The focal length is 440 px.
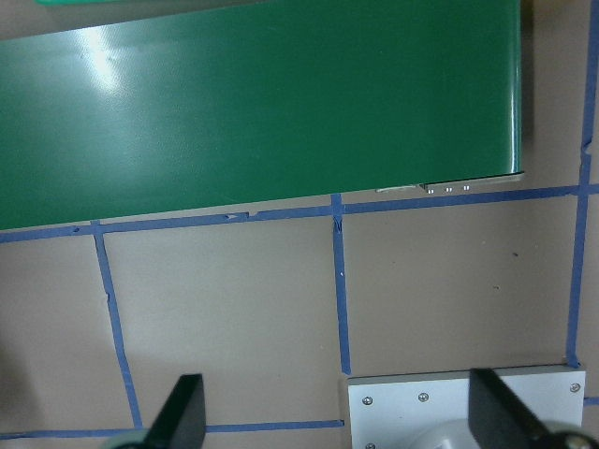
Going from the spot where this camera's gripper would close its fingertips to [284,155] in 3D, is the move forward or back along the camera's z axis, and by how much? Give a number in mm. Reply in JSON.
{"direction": "forward", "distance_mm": 188}

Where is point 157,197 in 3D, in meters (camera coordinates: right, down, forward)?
(-0.119, -0.022, 0.360)

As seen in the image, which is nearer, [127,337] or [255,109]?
[255,109]

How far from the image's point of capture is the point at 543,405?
18.45 inches

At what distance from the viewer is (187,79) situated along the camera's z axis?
338 millimetres

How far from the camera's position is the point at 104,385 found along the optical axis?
49.4cm

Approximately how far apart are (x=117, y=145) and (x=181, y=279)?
16.1 cm

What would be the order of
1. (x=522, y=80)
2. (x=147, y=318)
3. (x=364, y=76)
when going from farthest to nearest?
(x=147, y=318) → (x=522, y=80) → (x=364, y=76)

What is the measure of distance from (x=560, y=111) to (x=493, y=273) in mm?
165

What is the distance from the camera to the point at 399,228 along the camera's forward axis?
0.433m

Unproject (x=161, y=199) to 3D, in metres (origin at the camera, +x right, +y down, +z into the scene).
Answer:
(-0.116, -0.021, 0.360)

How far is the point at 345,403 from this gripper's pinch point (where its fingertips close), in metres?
0.359

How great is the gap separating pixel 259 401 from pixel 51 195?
1.002 ft

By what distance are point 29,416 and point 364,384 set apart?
395 mm

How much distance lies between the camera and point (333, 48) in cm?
32.8

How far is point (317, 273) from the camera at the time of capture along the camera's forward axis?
449 millimetres

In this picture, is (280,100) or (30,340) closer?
(280,100)

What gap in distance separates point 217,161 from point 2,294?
30.8cm

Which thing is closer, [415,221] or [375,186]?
[375,186]

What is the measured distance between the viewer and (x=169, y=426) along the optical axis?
11.3cm

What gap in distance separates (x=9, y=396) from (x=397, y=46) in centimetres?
55.9

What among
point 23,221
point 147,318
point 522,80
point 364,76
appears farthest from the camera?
point 147,318

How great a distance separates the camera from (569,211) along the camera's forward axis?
42.3 centimetres

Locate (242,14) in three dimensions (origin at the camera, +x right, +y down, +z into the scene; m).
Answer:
(-0.044, -0.157, 0.325)

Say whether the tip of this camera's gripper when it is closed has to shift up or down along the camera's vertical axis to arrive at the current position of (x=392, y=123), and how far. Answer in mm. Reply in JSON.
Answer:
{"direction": "up", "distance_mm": 137}

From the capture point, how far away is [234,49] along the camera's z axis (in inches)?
13.03

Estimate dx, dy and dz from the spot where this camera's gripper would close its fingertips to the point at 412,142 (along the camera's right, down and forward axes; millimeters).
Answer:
(75, -122, 181)
